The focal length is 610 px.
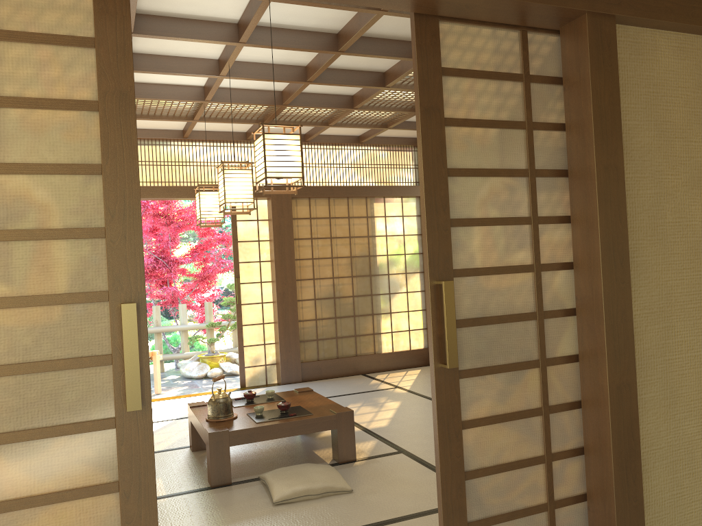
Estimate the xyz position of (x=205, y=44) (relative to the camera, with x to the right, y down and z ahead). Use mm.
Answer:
(-1065, -1596, 4444)

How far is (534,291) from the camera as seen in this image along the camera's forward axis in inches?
90.4

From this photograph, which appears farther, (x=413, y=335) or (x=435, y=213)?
(x=413, y=335)

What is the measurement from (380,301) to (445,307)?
5734 mm

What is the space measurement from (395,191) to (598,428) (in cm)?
581

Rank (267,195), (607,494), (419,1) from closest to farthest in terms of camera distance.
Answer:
(419,1), (607,494), (267,195)

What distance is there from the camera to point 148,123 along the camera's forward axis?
6.46 meters

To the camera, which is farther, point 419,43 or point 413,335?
point 413,335

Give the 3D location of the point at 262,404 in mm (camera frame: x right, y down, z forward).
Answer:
(-676, 1078, 4629)

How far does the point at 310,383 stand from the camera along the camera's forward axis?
7138mm

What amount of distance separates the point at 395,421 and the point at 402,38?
123 inches

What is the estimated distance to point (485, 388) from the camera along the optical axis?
2203 millimetres

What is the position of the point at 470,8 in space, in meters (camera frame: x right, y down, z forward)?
(0.41, -0.88, 2.10)

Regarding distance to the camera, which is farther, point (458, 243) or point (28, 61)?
point (458, 243)

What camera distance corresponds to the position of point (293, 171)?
3.36 metres

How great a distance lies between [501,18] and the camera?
2.20m

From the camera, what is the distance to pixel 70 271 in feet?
5.55

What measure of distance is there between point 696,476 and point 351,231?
18.3 feet

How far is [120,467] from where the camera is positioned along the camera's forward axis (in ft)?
5.64

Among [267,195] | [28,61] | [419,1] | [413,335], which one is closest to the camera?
[28,61]

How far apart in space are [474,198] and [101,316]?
1310 mm

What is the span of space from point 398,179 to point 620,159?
5.77 m

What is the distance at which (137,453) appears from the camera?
5.70 feet
